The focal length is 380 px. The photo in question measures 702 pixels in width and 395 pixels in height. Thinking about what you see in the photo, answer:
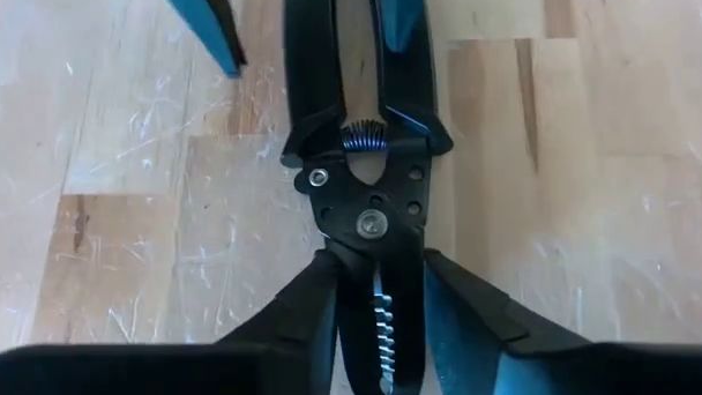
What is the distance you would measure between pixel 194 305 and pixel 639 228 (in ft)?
0.425

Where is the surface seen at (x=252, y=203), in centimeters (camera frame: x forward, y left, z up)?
(11.5, 3.0, -0.2)

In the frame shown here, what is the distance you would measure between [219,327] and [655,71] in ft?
0.499

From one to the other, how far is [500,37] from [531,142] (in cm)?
3.7

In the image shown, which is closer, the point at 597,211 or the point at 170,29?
the point at 597,211

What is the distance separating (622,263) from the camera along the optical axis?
10.2 cm

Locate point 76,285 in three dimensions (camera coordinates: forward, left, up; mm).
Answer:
(113, 84, -27)

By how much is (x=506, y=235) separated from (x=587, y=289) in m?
0.026

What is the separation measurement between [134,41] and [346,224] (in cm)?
10.3

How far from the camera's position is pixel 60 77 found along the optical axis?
0.131 m

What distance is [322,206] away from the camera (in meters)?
0.101

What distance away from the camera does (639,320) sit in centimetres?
9.9

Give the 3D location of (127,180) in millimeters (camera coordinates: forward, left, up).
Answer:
(120, 72, 5)

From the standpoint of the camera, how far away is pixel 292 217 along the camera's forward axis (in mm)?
113

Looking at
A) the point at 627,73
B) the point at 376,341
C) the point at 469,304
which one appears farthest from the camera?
the point at 627,73

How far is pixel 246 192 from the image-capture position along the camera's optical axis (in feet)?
0.380

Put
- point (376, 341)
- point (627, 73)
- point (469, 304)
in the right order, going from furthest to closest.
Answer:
point (627, 73) → point (376, 341) → point (469, 304)

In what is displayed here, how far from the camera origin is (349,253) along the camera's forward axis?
0.319 ft

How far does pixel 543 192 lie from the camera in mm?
109

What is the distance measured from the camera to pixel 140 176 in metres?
0.120

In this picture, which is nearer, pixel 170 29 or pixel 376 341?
pixel 376 341

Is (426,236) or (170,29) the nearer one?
(426,236)

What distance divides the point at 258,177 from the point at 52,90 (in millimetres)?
83
